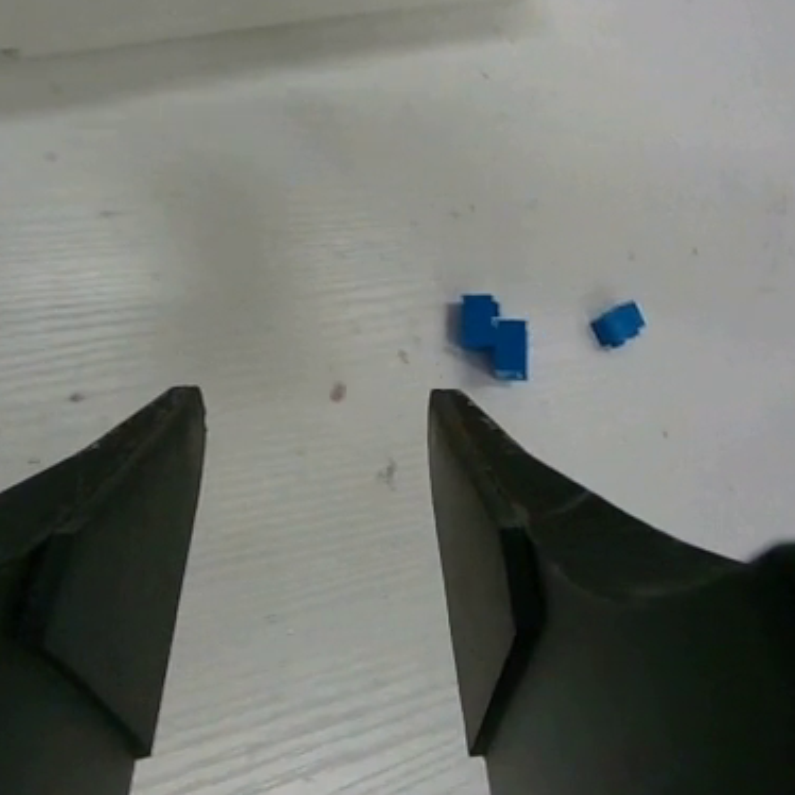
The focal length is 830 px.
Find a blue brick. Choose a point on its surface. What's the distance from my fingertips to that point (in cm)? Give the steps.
Where the fingertips would meet: pixel (327, 406), depth: about 14.9 cm
Blue brick: pixel (621, 324), depth: about 27.6 cm
Ahead = object depth - fingertip depth = 27.6 - 14.9 = 12.7 cm
Right of the fingertips: about 9.3 cm
Down from the fingertips: about -1.4 cm
Straight-line distance = sqrt(ahead^2 + right^2 + down^2) = sqrt(12.7^2 + 9.3^2 + (-1.4)^2) = 15.8 cm
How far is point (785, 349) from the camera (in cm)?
32.1
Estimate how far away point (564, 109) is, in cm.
29.7
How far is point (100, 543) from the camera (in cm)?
8.9
